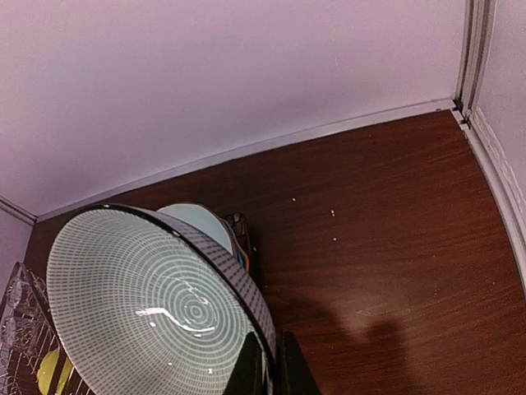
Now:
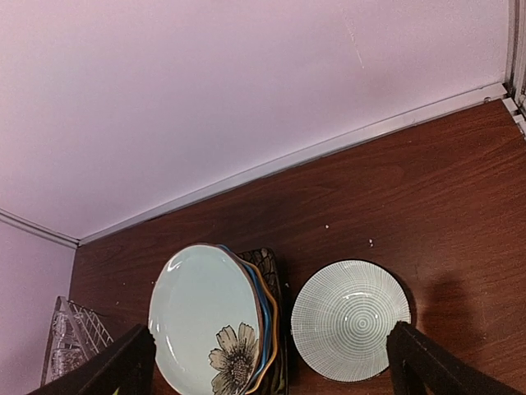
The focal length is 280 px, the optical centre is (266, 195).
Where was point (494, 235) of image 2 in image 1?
[440, 210]
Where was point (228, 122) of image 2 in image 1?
[217, 102]
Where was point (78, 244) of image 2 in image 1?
[36, 221]
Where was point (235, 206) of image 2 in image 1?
[209, 182]
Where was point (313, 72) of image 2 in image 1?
[297, 68]
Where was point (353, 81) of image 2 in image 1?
[328, 81]
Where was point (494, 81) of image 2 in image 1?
[445, 97]
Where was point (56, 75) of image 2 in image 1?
[74, 30]
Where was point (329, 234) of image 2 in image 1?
[295, 206]
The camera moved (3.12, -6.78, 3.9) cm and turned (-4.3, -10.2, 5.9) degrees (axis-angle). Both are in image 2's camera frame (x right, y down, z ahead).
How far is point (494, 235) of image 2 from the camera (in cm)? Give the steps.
Same point in image 1: (440, 210)
Lens distortion: too large to triangulate
Depth by eye ≈ 21.6 cm
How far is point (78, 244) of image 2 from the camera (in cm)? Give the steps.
Same point in image 1: (36, 221)
Lens distortion: too large to triangulate
Depth by eye ≈ 79.6 cm
